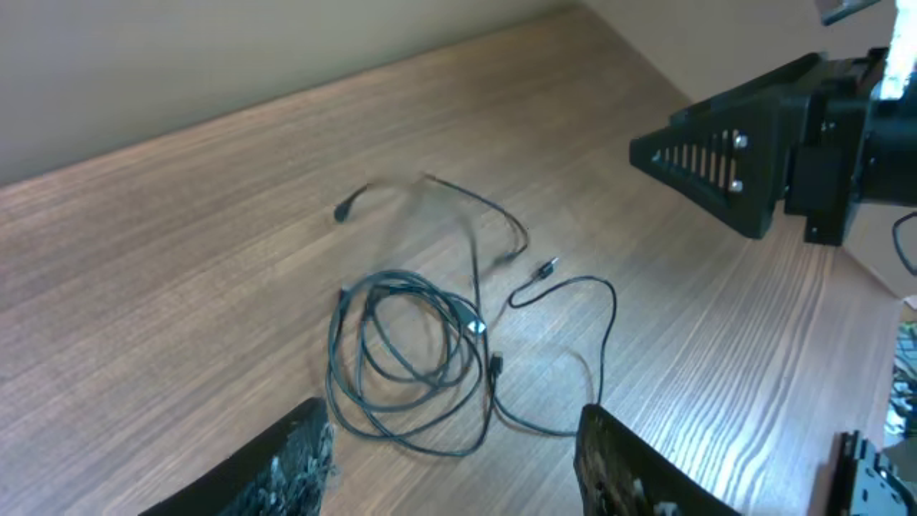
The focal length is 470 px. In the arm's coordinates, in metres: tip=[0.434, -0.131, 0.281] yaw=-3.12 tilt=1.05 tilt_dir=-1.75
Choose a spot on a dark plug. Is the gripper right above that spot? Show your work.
Dark plug: pixel (344, 211)
Where the gripper would land: (319, 510)
Gap right in the picture ≈ -0.018 m (measured in the arm's xy plane; from this camera angle, the point appears right of the landing spot)
Gap up in the picture ≈ 0.263 m
Picture right, in the arm's axes = (cos(yaw), sin(yaw)) = (cos(-3.12), sin(-3.12)) = (-1.000, -0.022)
Picture up, in the arm's axes = (-sin(yaw), cos(yaw)) = (0.022, -1.000)
Move = gap right × picture right + gap up × picture up = -0.018 × (-1.000, -0.022) + 0.263 × (0.022, -1.000) = (0.024, -0.263) m
New position = tip + move = (0.434, -0.131) + (0.024, -0.263) = (0.458, -0.394) m
Length of the move = √(0.024² + (-0.263)²) = 0.264 m
Lined up (within 0.02 m)? 0.264 ≥ 0.02, so no
